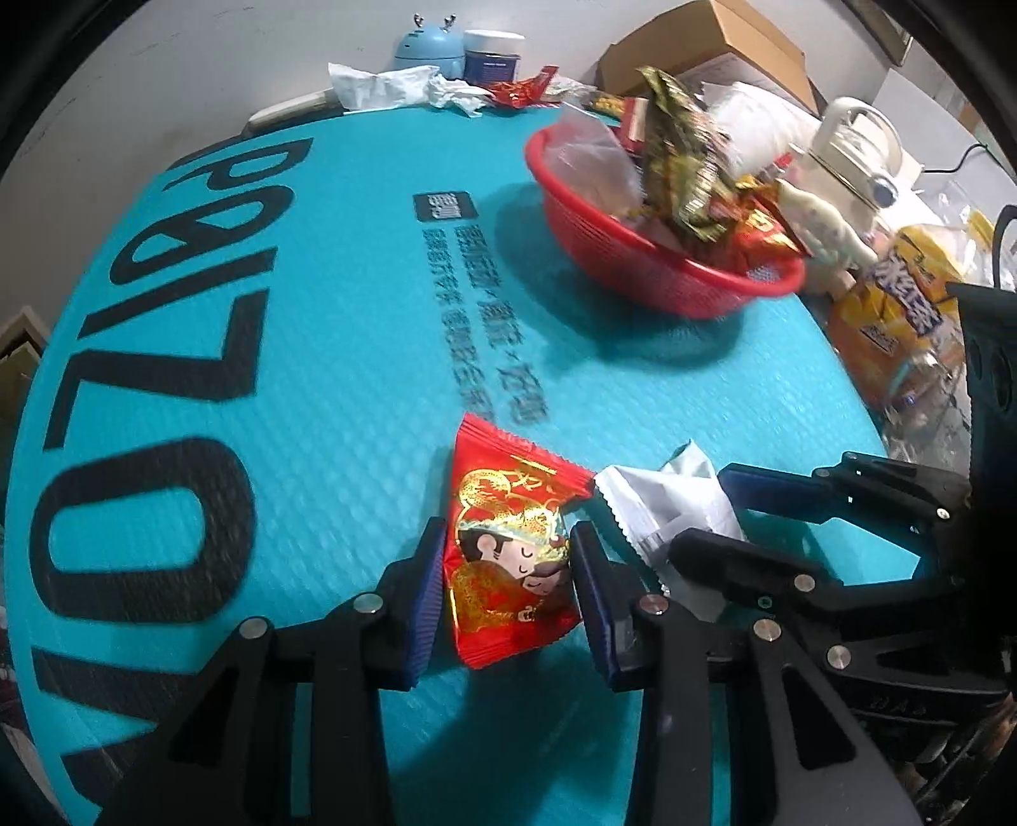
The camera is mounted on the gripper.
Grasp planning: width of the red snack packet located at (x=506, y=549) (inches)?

1.4

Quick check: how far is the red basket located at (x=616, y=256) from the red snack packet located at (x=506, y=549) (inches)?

5.3

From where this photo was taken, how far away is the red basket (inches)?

6.3

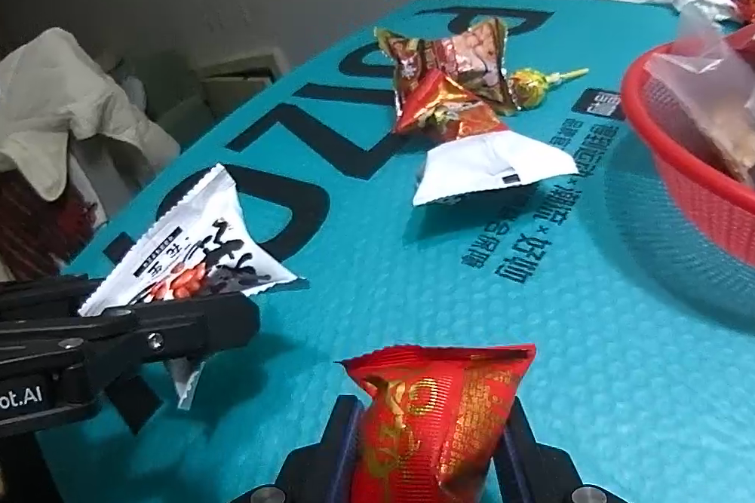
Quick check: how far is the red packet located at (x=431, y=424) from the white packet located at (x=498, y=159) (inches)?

5.9

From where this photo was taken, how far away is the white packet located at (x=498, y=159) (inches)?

8.3

